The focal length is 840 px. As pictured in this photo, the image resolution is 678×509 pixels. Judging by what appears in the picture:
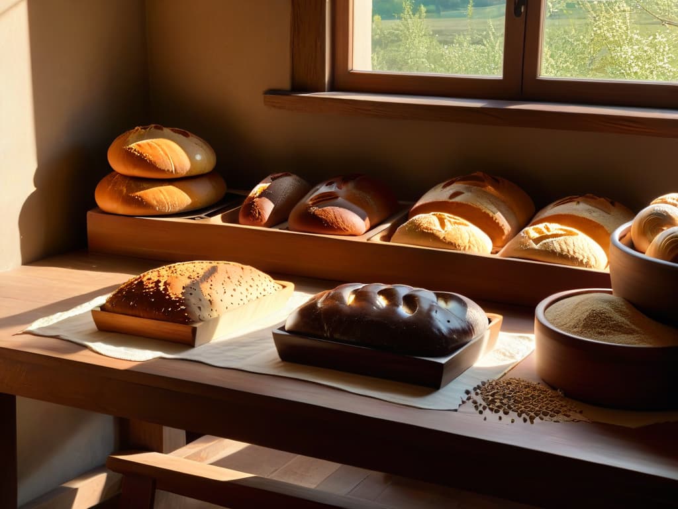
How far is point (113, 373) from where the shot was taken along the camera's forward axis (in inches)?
59.7

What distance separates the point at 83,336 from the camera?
1.65 meters

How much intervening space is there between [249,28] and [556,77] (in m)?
0.86

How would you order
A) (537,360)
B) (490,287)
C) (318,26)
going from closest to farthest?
(537,360), (490,287), (318,26)

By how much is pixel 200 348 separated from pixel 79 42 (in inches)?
42.4

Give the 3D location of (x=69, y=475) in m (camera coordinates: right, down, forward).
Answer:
(-0.74, 0.61, 2.32)

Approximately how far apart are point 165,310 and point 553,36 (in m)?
1.17

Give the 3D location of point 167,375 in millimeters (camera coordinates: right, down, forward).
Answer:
(-299, 211, 1474)

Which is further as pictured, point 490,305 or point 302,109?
point 302,109

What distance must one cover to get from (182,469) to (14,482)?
0.37m

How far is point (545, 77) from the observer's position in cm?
211

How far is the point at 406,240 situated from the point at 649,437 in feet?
2.56

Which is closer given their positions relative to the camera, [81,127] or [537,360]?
[537,360]

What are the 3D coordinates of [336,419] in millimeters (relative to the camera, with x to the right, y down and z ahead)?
(-5, 263, 1344)

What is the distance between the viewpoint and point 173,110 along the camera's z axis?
99.7 inches

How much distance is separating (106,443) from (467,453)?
4.89 ft

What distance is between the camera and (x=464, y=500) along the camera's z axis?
247cm

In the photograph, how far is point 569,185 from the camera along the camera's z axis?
6.91 feet

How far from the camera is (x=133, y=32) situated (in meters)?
2.44

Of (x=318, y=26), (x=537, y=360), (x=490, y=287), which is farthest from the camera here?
(x=318, y=26)

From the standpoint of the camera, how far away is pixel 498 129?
2.15 m

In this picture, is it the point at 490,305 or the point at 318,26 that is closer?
the point at 490,305

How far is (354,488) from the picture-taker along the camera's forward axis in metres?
2.48
